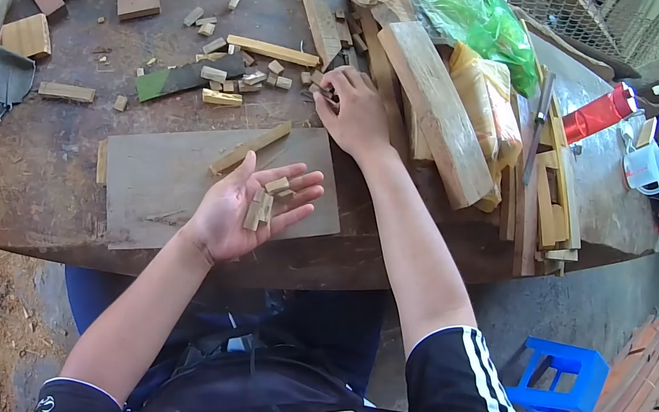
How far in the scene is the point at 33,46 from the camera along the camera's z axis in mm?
351

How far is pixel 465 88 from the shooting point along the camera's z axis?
0.582m

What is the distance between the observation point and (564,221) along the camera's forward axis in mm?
638

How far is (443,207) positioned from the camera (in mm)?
591

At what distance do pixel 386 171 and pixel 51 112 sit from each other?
49.5 cm

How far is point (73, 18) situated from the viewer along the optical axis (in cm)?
40.1

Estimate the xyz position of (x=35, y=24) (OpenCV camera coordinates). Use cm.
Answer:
(-45.3, -28.3, 34.8)

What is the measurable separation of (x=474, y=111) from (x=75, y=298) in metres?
0.813

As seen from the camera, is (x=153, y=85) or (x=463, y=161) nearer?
(x=153, y=85)

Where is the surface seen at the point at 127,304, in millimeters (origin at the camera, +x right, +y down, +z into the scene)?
(-208, 112, 317)

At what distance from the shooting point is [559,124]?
71.3cm

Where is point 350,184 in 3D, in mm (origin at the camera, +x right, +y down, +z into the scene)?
(30, -31, 505)

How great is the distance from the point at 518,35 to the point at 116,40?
0.820 m

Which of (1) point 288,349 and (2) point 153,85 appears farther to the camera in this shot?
(1) point 288,349

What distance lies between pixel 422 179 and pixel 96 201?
0.505 metres

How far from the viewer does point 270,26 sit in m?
0.529

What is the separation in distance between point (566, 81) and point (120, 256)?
1.258 m

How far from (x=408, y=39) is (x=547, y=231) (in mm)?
442

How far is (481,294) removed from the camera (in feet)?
4.725

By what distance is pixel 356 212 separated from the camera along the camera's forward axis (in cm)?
51.2
